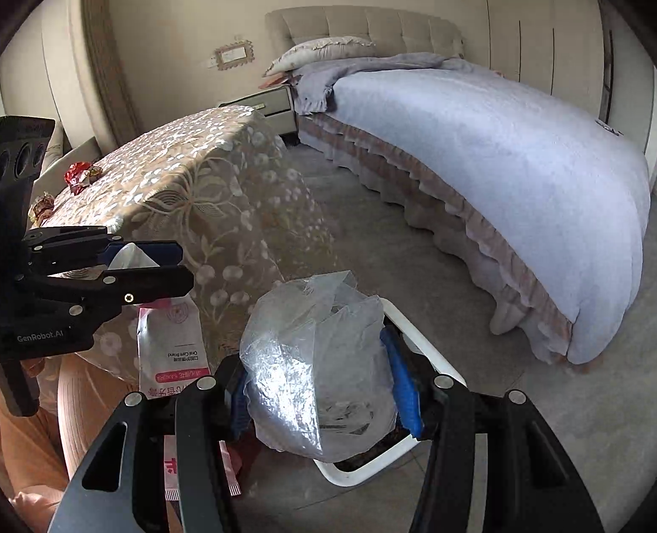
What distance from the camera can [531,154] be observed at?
0.336 metres

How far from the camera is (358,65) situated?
0.947m

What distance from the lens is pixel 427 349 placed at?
0.983ft

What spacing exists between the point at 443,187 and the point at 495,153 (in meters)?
0.191

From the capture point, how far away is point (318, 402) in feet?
0.244

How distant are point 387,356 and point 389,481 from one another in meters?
0.494

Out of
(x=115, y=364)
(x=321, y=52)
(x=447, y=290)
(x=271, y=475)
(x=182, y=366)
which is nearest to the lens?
(x=182, y=366)

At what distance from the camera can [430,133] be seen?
0.566 metres

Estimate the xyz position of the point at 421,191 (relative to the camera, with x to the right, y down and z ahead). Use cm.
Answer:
(27.9, -22.5, 72.4)

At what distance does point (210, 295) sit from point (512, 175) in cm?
54.0

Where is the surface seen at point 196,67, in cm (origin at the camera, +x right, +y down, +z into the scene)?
(-87.3, -134.0, 118.5)

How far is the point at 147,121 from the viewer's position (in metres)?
1.257

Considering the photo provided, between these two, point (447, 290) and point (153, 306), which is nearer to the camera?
point (153, 306)

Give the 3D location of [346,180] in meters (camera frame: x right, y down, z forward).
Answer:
(0.082, -0.396, 1.150)

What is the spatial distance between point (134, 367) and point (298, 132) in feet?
5.405

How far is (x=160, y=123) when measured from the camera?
1.321m

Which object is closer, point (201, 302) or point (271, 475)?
point (201, 302)

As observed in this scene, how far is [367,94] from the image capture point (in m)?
0.749

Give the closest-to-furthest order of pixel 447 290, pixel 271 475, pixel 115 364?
1. pixel 115 364
2. pixel 271 475
3. pixel 447 290

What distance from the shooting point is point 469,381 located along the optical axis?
19.42 inches

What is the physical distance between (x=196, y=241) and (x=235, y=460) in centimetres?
45.8

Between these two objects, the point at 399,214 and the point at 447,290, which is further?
the point at 399,214

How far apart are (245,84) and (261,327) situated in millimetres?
1940
